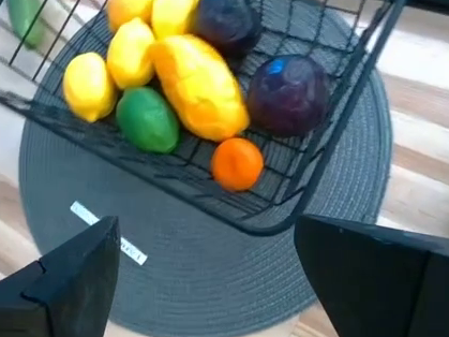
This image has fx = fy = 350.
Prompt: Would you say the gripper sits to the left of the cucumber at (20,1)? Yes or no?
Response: no

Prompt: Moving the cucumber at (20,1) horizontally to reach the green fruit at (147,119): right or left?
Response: right

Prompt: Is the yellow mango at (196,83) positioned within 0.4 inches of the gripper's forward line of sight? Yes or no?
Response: no

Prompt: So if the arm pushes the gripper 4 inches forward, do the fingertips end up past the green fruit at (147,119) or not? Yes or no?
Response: no

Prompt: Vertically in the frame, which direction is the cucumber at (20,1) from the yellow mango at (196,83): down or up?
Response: up

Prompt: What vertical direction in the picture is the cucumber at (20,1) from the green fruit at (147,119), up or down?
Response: up

